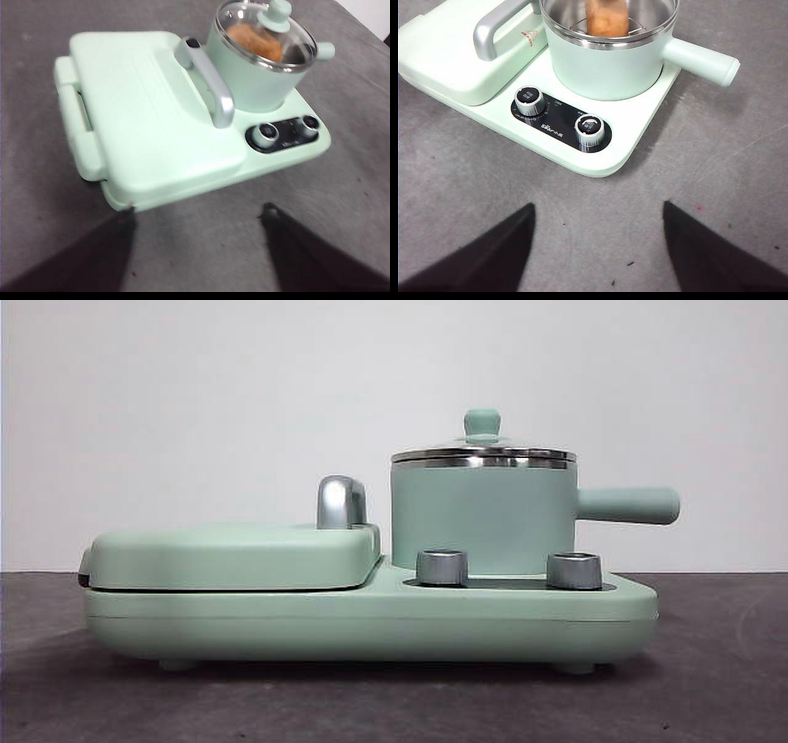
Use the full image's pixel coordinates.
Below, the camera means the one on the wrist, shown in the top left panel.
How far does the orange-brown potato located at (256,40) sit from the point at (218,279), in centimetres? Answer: Somewhere around 31.9 centimetres.
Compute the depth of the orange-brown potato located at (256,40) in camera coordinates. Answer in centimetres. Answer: 39.4 centimetres or so.
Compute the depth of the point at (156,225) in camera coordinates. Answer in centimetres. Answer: 33.9 centimetres.
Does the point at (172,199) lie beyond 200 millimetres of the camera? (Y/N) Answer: Y
